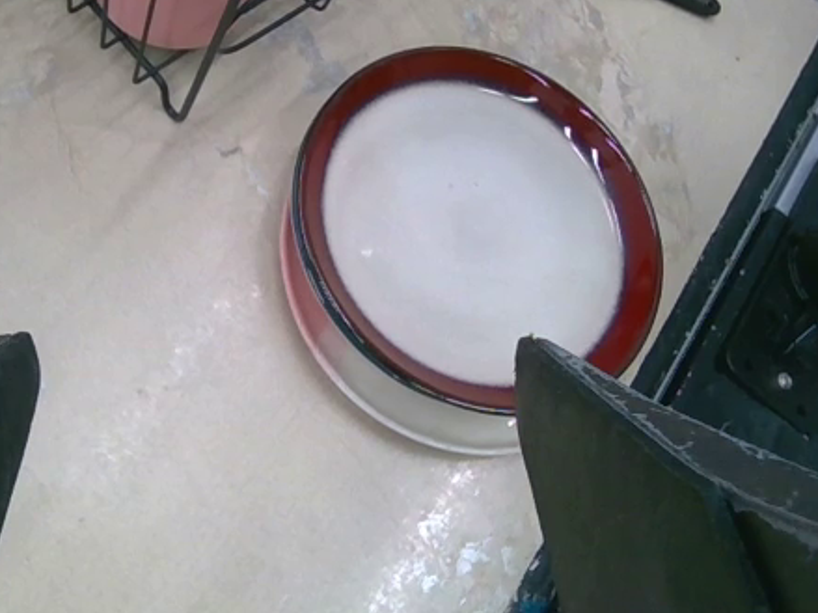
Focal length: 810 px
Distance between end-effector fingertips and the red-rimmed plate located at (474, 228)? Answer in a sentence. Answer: The fingertips are 11.6 inches from the red-rimmed plate.
